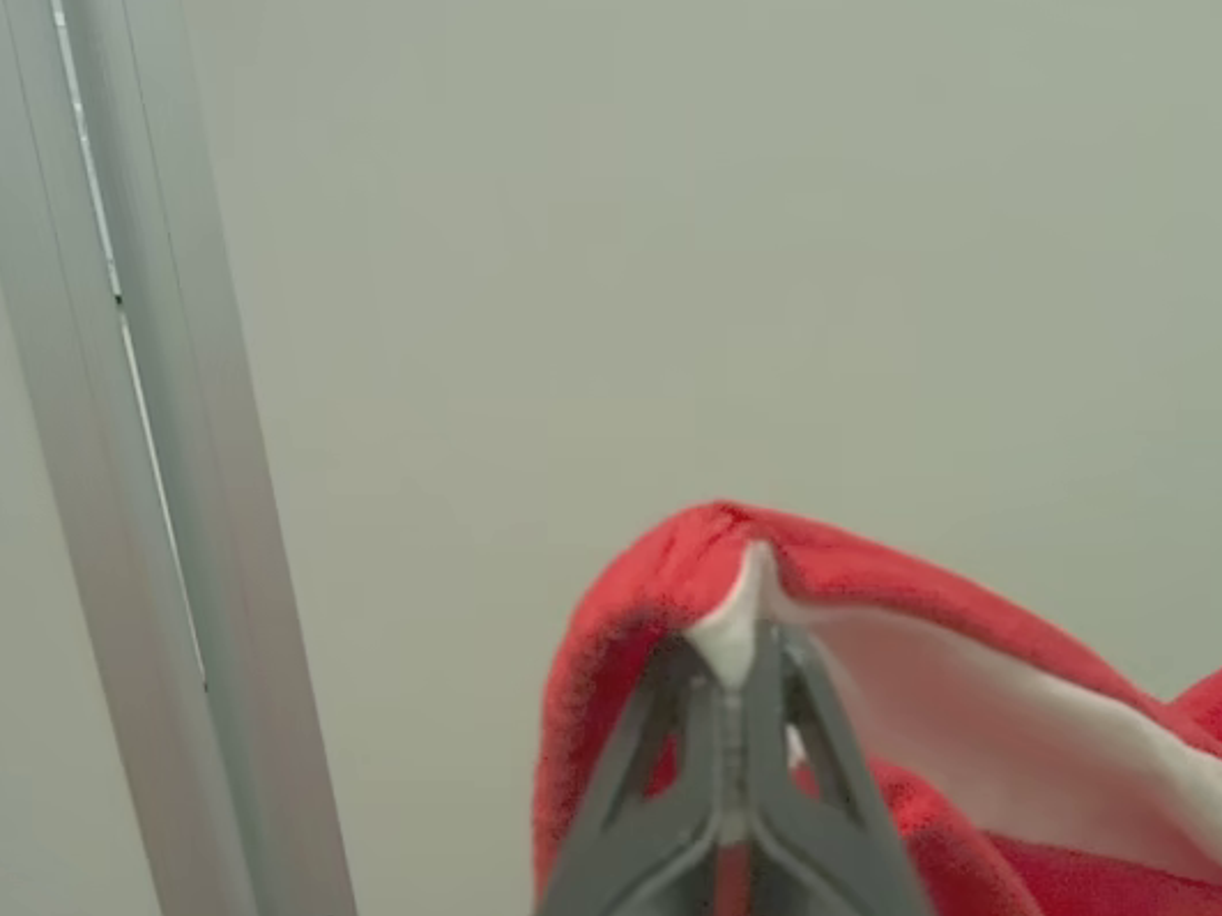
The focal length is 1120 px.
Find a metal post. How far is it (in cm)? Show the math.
Pixel: (141, 498)
Edge pixels: (84, 619), (291, 579)
Size in pixels = √((291 - 84)² + (619 - 579)²) = 211 px
True size ≈ 7.5 cm
Distance from the camera = focal length × true size / size in pixels = 1120 × 7.5 / 211 = 39.8 cm
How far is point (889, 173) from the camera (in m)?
0.611
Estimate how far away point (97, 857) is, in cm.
39.9
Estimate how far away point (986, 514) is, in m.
0.692
